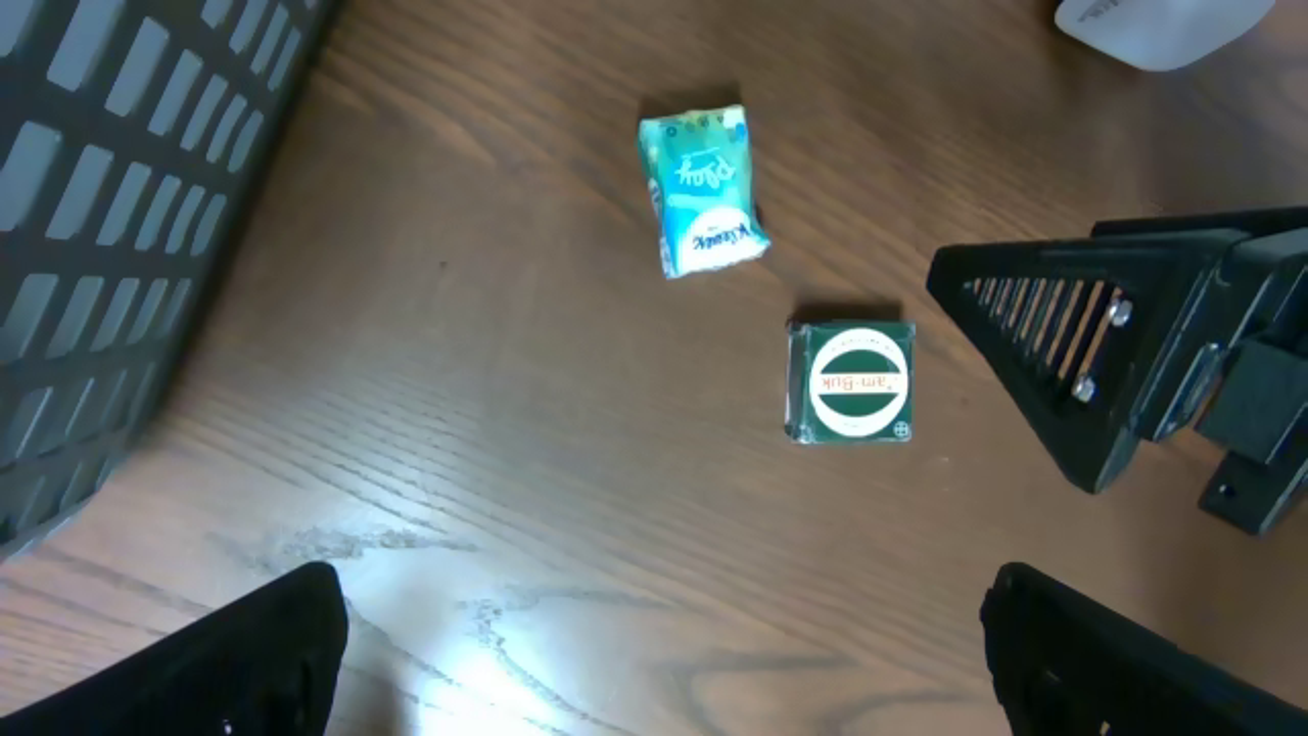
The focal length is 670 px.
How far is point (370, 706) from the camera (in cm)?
33.6
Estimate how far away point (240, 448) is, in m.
0.32
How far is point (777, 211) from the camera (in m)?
0.36
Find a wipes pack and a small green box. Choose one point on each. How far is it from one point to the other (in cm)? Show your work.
Wipes pack: pixel (691, 144), depth ≈ 31.4 cm
Small green box: pixel (851, 356), depth ≈ 34.2 cm
Difference across the image ≈ 13.0 cm
Depth difference = 34.2 - 31.4 = 2.8 cm
Straight-line distance = √(difference across the image² + depth difference²) = √(13.0² + 2.8²) = 13.3 cm
